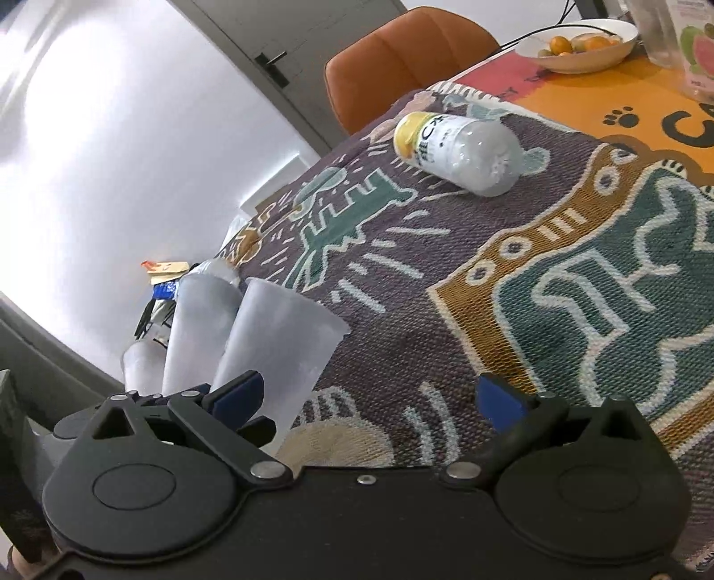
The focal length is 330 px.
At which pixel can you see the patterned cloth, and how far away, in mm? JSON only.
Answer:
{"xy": [557, 286], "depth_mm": 166}

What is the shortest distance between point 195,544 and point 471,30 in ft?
3.092

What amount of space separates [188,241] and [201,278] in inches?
68.84

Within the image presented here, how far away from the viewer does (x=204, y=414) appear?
76 mm

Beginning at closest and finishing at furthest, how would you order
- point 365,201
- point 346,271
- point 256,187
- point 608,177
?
point 608,177 → point 346,271 → point 365,201 → point 256,187

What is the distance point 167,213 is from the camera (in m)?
1.674

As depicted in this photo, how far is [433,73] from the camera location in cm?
71.2

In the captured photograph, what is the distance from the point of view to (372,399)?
0.679 ft

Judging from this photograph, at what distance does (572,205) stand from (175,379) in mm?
391

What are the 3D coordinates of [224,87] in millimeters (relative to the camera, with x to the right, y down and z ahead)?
(-724, -1064, 1344)

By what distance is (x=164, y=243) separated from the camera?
1.780 m

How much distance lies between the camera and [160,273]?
1.783 metres

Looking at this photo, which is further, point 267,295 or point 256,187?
point 256,187

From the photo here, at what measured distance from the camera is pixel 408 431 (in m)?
0.178

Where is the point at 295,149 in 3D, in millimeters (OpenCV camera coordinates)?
(-381, -783, 1637)

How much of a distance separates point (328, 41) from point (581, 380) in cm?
178.6

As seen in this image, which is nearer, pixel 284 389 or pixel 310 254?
pixel 284 389

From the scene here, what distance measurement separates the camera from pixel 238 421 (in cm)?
10.9
